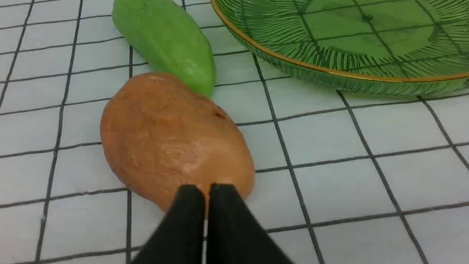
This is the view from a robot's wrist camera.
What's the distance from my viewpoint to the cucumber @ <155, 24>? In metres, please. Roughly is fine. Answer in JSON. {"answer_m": 0.33}
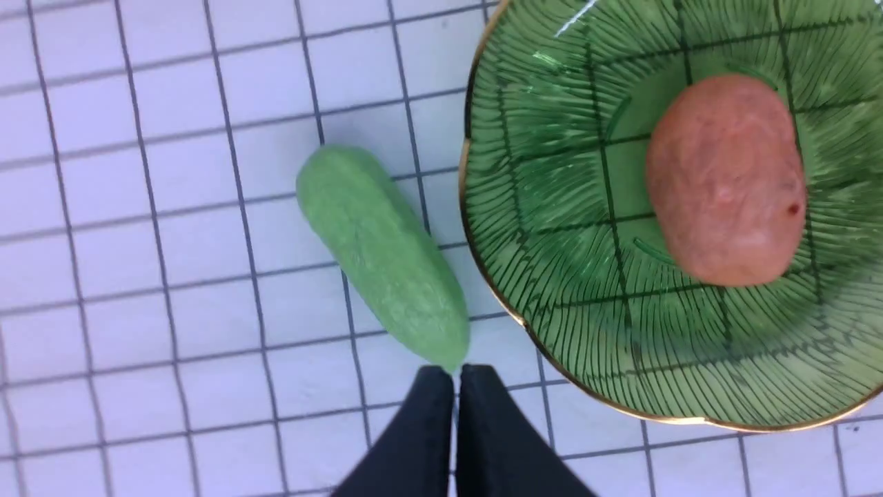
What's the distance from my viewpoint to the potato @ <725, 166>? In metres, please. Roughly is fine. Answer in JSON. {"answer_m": 0.26}
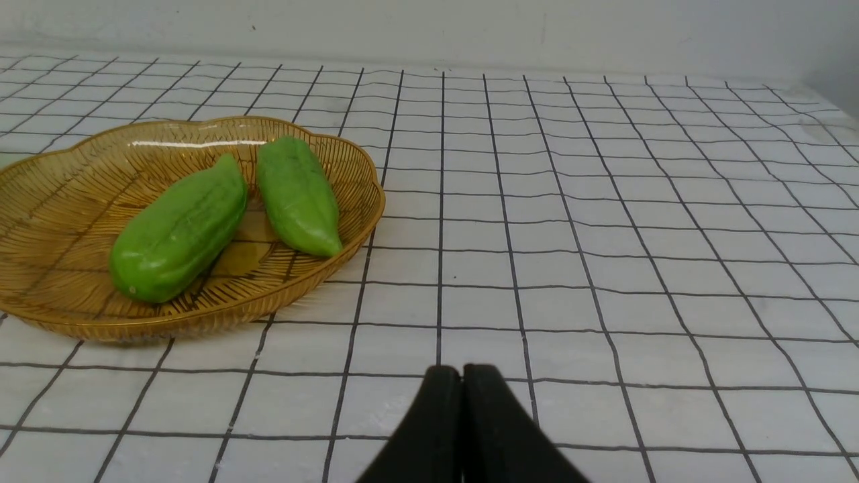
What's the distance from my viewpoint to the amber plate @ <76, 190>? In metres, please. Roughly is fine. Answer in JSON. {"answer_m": 0.43}
